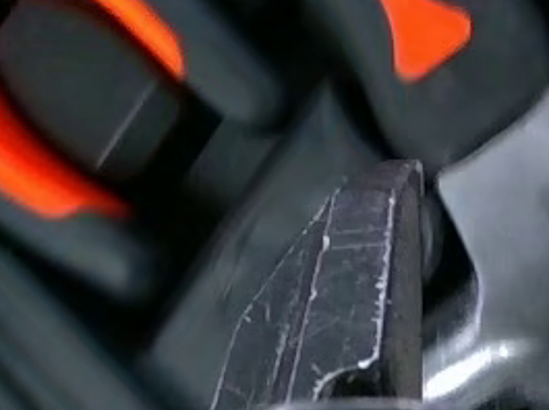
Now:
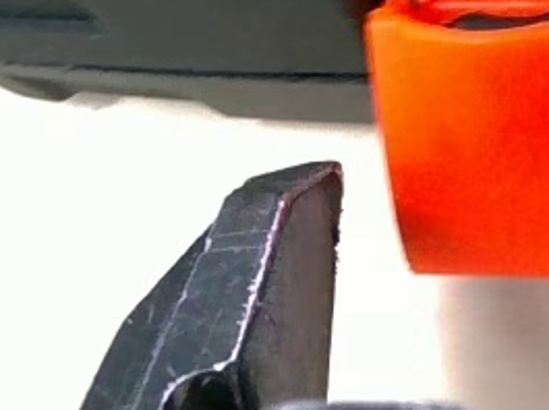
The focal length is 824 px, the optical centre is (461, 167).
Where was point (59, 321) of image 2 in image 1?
out of view
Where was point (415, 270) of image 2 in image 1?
out of view
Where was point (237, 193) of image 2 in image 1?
on the gripper
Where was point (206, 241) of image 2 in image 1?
on the gripper
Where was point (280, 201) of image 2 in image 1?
on the gripper
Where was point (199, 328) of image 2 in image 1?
on the gripper
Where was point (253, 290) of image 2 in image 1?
on the gripper
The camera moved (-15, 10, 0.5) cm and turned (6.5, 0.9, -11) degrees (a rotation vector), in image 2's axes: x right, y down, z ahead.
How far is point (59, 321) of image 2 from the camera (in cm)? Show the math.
Match in image 1: out of view, so can't triangulate
Depth ≈ 13.6 cm
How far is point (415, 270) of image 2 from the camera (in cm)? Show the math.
Match in image 1: out of view, so can't triangulate
Depth ≈ 10.5 cm
